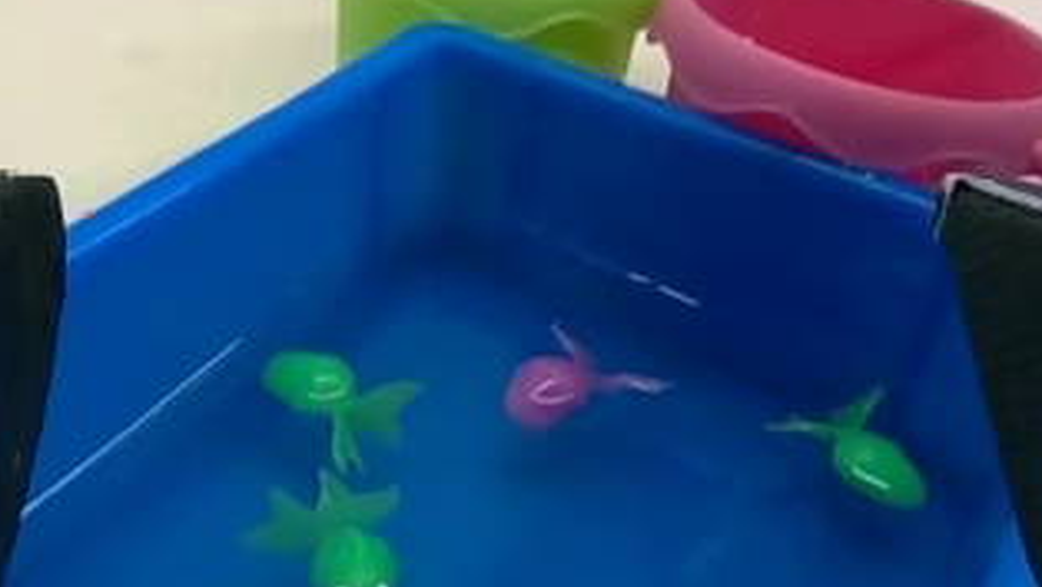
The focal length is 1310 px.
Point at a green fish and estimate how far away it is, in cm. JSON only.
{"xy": [316, 386], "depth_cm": 31.7}
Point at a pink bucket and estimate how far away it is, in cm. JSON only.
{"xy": [874, 48], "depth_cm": 38.8}
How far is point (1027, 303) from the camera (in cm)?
8.5
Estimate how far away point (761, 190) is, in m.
0.315
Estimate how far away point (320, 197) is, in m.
0.321
